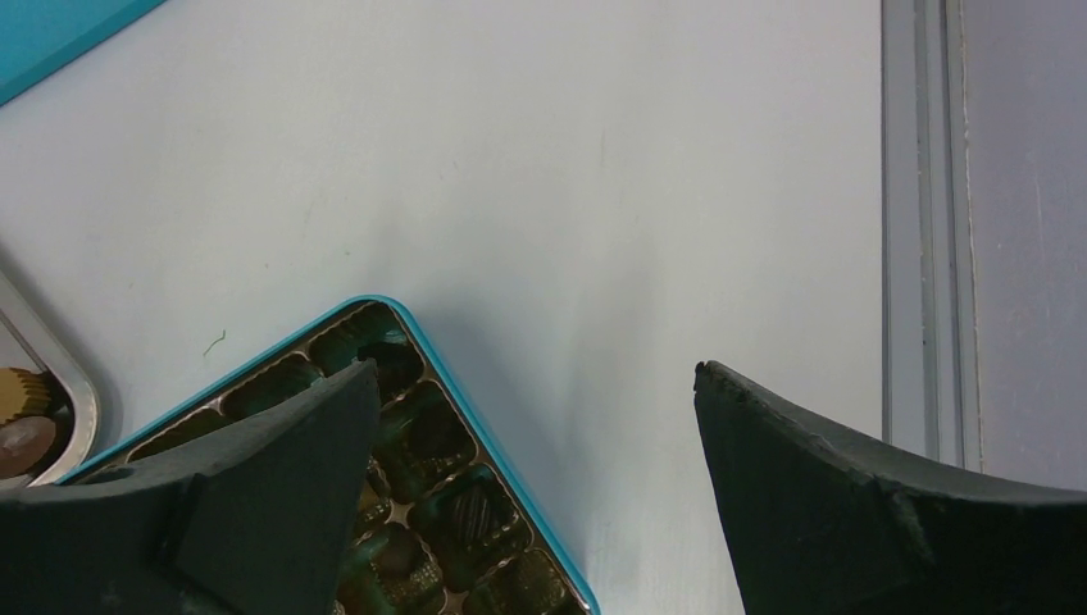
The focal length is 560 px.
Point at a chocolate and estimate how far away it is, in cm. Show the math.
Position in the image: (28, 434)
Endpoints: (28, 417), (28, 469)
Size in the image = 469 - 417 = 52 px
Real size ~ 2.5 cm
Distance = focal length * real size / size in the image = 560 * 2.5 / 52 = 26.9 cm
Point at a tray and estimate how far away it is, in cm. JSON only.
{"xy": [454, 551], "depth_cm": 24.1}
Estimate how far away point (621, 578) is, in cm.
27.7
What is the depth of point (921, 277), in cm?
33.4
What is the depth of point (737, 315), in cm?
31.1
